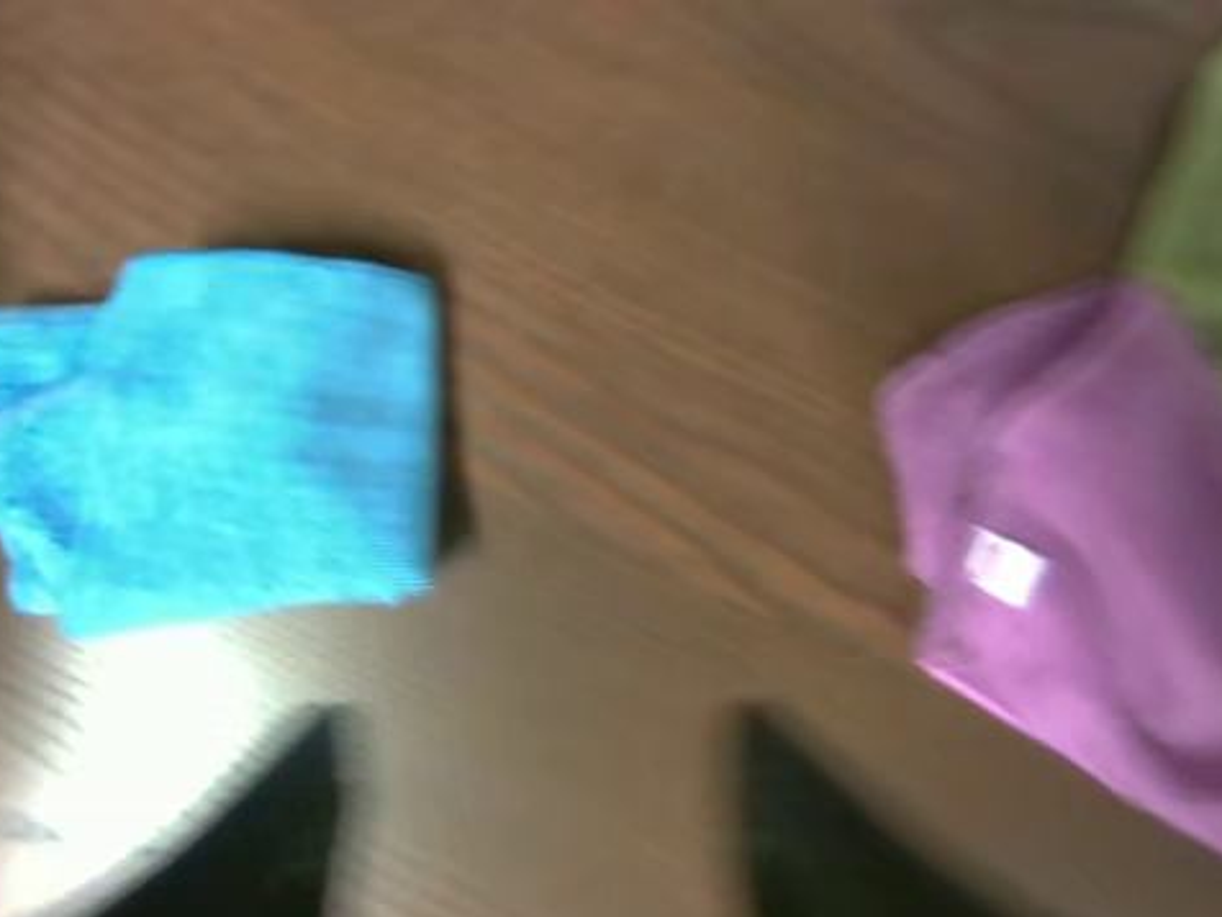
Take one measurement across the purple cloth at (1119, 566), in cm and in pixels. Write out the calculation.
Actual span ≈ 19.9 cm
Opposite edges: (1119, 286), (1119, 792)
Span in pixels = 792 − 286 = 506 px
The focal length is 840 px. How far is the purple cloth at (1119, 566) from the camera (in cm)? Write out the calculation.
Distance from the camera = focal length × actual span ÷ span in pixels = 840 × 19.9 ÷ 506 = 33.0 cm
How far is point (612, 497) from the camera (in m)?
0.330
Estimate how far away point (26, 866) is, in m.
0.325
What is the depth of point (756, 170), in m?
0.331
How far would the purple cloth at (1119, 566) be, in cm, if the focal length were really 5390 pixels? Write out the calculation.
Distance from the camera = focal length × actual span ÷ span in pixels = 5390 × 19.9 ÷ 506 = 212.0 cm
